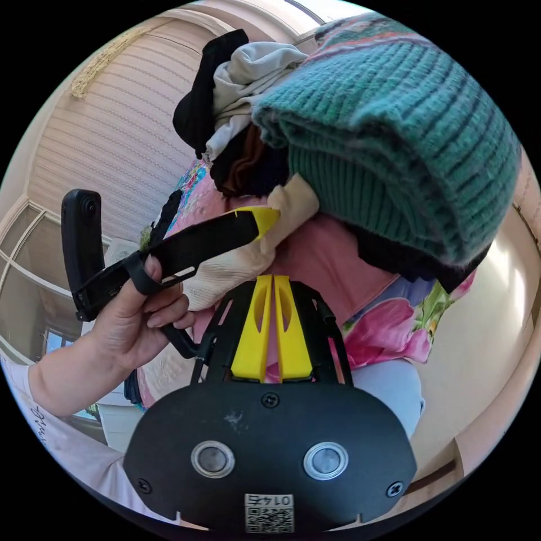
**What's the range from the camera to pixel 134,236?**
Its depth is about 60.0 inches.

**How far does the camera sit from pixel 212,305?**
Roughly 11.3 inches.

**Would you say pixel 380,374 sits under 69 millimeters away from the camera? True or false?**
False

